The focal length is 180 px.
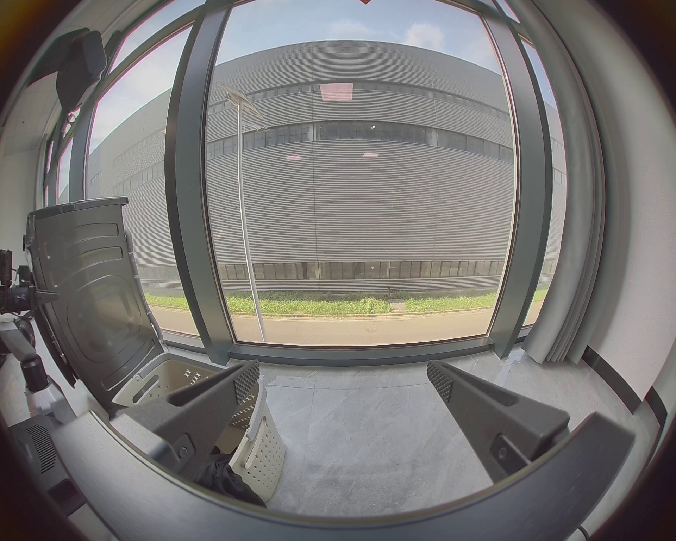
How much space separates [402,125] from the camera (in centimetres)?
52.7

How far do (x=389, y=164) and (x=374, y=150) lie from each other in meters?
0.071

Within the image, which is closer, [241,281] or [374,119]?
[374,119]

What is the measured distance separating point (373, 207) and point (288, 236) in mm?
313

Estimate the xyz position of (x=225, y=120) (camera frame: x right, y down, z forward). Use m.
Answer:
(-0.445, -0.595, 0.524)

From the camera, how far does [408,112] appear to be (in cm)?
51.2

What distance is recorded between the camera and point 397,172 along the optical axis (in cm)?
56.3

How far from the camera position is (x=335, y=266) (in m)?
0.689

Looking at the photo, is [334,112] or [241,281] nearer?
[334,112]

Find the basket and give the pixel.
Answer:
[261, 443]

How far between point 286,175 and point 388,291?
0.581 m

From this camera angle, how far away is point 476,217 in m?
0.592

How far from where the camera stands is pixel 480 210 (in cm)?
58.5

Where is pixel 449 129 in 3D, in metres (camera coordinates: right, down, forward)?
(0.425, -0.538, 0.523)

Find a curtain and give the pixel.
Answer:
[585,281]

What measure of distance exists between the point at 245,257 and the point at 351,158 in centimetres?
54.5

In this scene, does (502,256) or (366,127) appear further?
(502,256)

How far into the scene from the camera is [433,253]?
64.6cm

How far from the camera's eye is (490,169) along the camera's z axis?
0.558 meters
